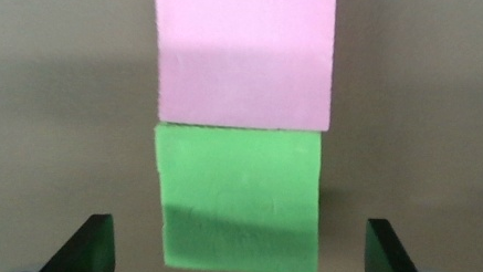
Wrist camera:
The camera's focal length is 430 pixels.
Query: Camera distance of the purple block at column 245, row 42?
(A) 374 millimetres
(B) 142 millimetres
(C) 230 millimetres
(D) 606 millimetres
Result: B
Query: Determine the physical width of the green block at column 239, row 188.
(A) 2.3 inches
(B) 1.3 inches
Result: A
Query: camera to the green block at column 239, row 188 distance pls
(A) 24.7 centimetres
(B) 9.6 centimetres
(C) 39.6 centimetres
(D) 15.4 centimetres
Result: D
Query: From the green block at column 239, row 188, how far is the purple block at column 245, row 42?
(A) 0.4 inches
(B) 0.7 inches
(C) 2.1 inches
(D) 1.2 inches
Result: C
